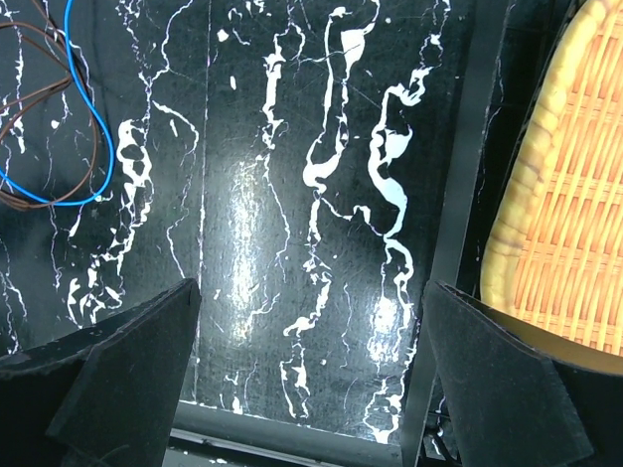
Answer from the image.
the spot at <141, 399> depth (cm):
10
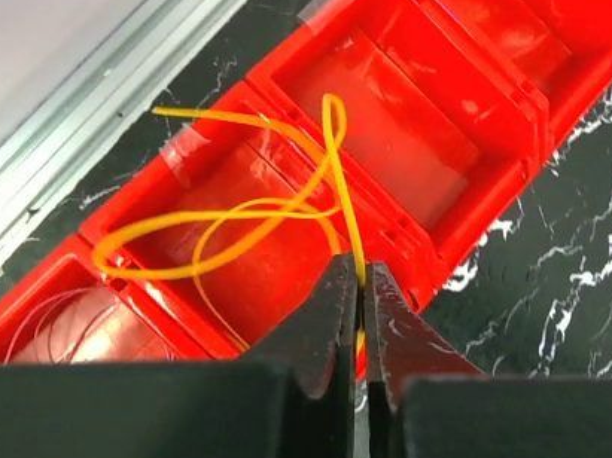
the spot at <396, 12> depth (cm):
37
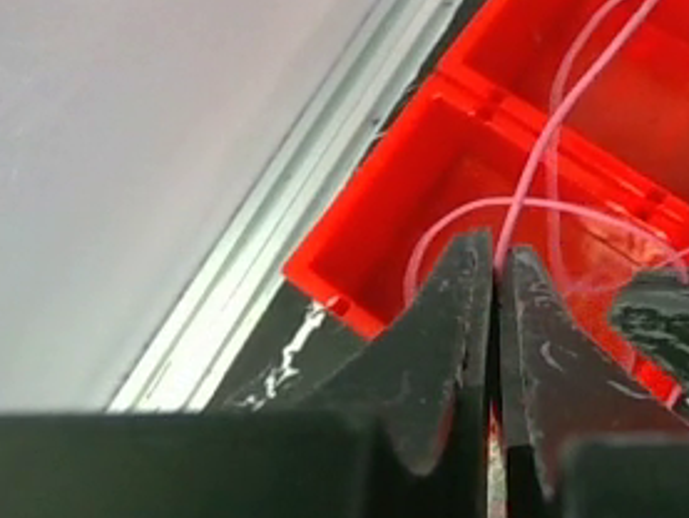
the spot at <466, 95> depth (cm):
45
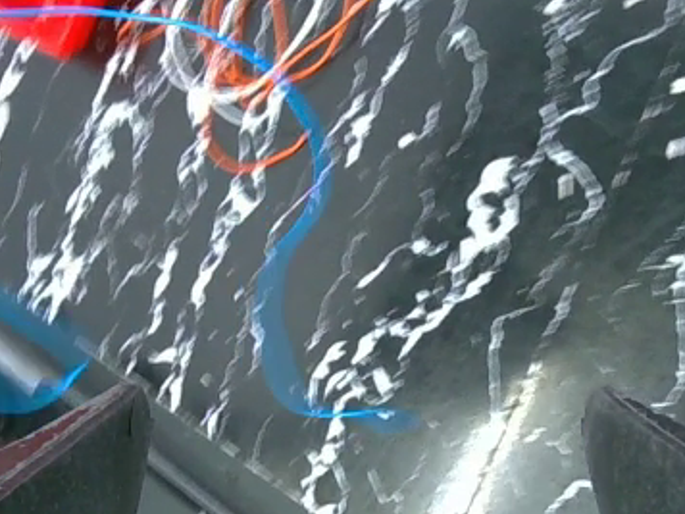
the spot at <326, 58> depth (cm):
44
